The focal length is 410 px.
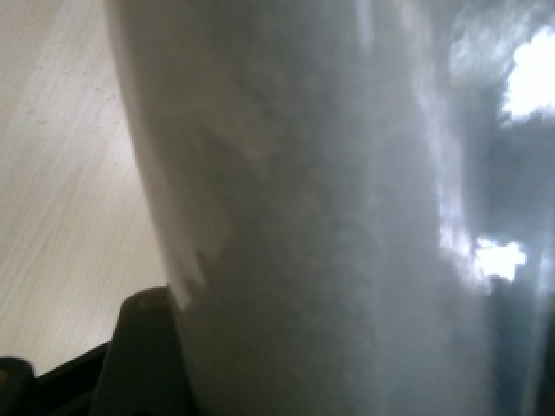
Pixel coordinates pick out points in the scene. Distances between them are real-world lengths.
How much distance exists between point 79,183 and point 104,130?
39mm

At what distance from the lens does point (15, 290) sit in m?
0.25

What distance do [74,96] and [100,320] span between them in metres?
0.22

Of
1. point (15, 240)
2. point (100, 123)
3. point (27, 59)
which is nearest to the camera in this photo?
point (27, 59)

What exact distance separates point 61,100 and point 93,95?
27 mm

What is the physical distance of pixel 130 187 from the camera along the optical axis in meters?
0.34

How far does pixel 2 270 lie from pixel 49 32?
0.13 meters

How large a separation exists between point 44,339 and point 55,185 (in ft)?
0.41

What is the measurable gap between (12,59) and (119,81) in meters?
0.09

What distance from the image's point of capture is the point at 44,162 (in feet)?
0.77

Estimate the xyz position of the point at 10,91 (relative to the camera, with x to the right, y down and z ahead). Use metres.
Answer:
(-0.126, -0.055, 0.193)

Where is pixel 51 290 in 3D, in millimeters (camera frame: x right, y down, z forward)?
(-157, 58, 287)

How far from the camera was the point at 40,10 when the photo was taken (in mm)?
194

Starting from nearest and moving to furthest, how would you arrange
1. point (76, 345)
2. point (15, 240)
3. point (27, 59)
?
point (27, 59) < point (15, 240) < point (76, 345)

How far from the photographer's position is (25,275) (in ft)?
0.83

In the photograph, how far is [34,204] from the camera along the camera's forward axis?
0.24 m

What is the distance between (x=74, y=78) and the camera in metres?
0.23

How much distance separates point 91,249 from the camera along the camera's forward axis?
12.51 inches

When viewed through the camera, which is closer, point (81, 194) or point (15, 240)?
point (15, 240)

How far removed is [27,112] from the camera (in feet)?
0.68

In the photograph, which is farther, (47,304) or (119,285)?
(119,285)

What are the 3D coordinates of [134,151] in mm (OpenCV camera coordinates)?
(-114, -45, 328)

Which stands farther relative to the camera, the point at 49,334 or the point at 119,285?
the point at 119,285
